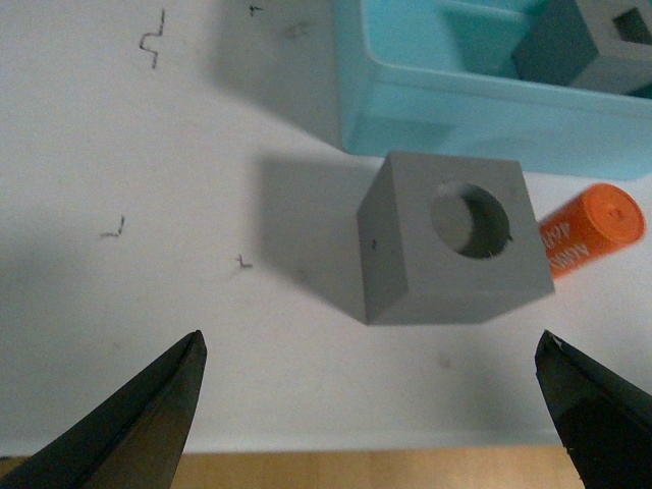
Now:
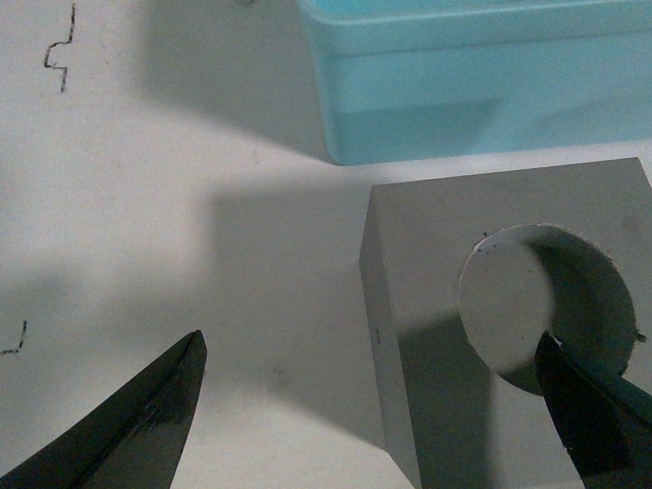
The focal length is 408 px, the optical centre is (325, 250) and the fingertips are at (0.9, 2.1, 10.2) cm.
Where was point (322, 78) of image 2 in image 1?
[360, 93]
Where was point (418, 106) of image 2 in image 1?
[410, 120]
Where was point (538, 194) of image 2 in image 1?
[471, 168]
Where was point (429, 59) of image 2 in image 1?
[425, 94]
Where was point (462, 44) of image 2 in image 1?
[445, 90]
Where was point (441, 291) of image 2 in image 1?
[422, 205]
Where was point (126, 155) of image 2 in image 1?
[200, 120]
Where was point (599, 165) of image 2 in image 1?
[501, 161]
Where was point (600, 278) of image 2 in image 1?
[494, 212]
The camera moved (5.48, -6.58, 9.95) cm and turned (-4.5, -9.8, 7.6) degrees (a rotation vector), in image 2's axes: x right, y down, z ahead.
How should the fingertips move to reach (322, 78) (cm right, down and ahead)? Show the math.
In image 1: (360, 93)
Lens distortion: small
With the camera's turn undone = (360, 93) rotated by (4.5, 9.8, -7.6) degrees = (409, 42)
Shift in x = 409 - 322 = 87 px
Pixels from centre = 409 - 325 = 84 px
Depth = (focal length · move right - pixels from centre · move ahead) / shift = (408 · 5.48 - 84 · 9.95) / 87 = (2235.84 - 835.8) / 87 = 1400.04 / 87 = 16.1 cm
Right of the camera = (x - centre x) · depth / focal length = (322 - 325) · 16.1 / 408 = -0.1 cm
Down from the camera = (y - centre y) · depth / focal length = (78 - 250) · 16.1 / 408 = -6.8 cm
Offset = (right, down, depth) - fingertips = (-0.1, -6.8, 16.1) - (0.9, 2.1, 10.2) = (-1.0, -8.9, 5.9) cm
If I closed now, would that point be between the fingertips? no
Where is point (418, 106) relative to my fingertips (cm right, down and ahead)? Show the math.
In image 1: (410, 120)
Lens distortion: small
With the camera's turn undone = (410, 120) rotated by (4.5, 9.8, -7.6) degrees = (468, 60)
Shift in x = 468 - 418 = 50 px
Pixels from centre = 468 - 325 = 143 px
Depth = (focal length · move right - pixels from centre · move ahead) / shift = (408 · 5.48 - 143 · 9.95) / 50 = (2235.84 - 1422.85) / 50 = 812.99 / 50 = 16.3 cm
Right of the camera = (x - centre x) · depth / focal length = (418 - 325) · 16.3 / 408 = 3.7 cm
Down from the camera = (y - centre y) · depth / focal length = (106 - 250) · 16.3 / 408 = -5.8 cm
Offset = (right, down, depth) - fingertips = (3.7, -5.8, 16.3) - (0.9, 2.1, 10.2) = (2.8, -7.9, 6.1) cm
If I closed now, would that point be between the fingertips? no
